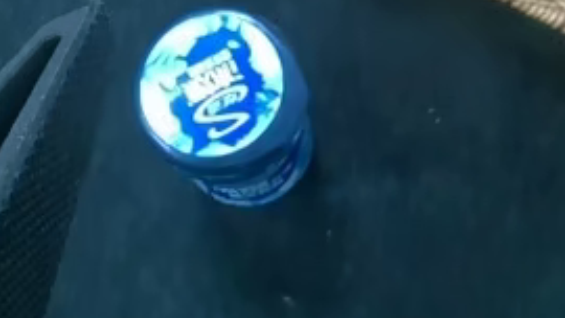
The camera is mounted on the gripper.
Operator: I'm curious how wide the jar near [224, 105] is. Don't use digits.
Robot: Four centimetres.
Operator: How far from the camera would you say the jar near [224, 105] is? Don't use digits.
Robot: Nineteen centimetres.
